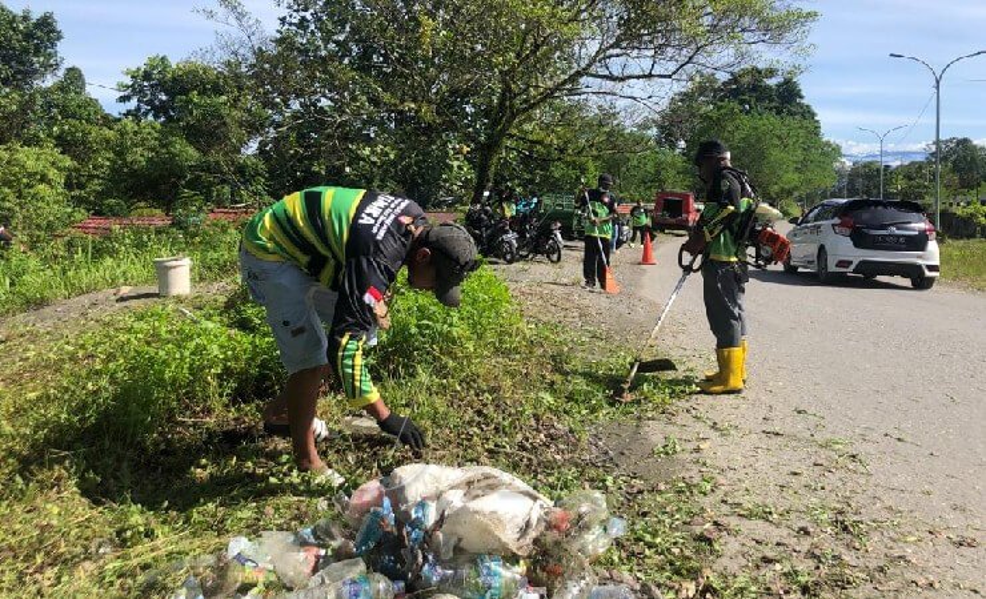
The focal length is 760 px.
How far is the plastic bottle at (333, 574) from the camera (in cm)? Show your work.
Edge pixels: (309, 580), (366, 565)
Actual size ≈ 19.8 cm
Apparent size = √((366 - 309)² + (580 - 565)²) = 59 px
Depth = focal length · actual size / apparent size = 760 · 19.8 / 59 = 255.1 cm
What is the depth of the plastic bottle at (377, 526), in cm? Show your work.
Edge pixels: (354, 548), (394, 511)
Actual size ≈ 19.4 cm
Apparent size = √((394 - 354)² + (548 - 511)²) = 54 px
Depth = focal length · actual size / apparent size = 760 · 19.4 / 54 = 273.0 cm
